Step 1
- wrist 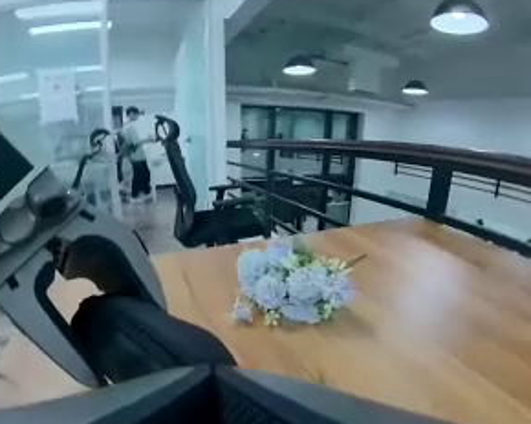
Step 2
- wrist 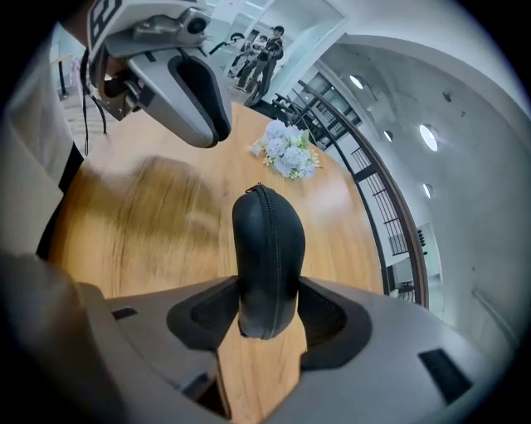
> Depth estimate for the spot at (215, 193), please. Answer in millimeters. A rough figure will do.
190
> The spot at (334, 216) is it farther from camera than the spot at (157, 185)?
Yep.
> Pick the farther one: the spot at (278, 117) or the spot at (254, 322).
spot at (278, 117)
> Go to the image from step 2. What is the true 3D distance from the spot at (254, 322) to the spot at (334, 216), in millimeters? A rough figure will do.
356
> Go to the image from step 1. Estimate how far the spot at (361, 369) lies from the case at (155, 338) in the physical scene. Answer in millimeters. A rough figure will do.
234
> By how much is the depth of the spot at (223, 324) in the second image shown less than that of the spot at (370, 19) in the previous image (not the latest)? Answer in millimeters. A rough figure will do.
3679
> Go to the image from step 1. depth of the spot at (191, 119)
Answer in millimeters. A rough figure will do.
2815
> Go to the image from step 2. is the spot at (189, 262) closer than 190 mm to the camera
Yep.
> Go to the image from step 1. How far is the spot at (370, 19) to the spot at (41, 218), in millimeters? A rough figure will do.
4991
